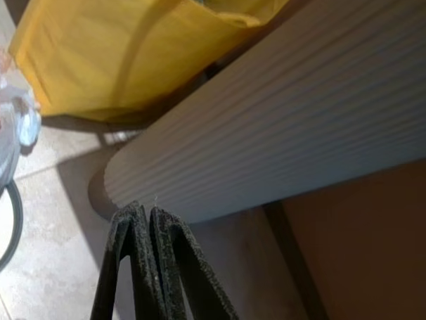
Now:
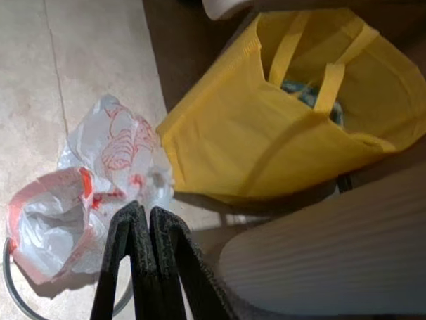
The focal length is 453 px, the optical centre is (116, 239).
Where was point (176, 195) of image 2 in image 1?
[45, 120]
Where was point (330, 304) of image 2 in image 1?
[222, 201]
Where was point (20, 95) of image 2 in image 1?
out of view
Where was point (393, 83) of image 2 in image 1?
out of view
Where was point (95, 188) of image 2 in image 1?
out of view
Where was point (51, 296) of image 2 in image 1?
out of view
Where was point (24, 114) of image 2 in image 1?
out of view
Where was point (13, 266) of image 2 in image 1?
out of view
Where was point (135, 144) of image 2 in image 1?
out of view
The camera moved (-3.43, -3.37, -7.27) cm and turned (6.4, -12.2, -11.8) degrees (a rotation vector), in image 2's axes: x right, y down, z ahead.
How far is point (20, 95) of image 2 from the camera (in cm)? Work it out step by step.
In image 1: out of view, so can't triangulate
Estimated depth ≈ 88.1 cm
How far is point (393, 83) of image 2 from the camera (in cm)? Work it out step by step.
In image 1: out of view, so can't triangulate
Estimated depth ≈ 67.3 cm
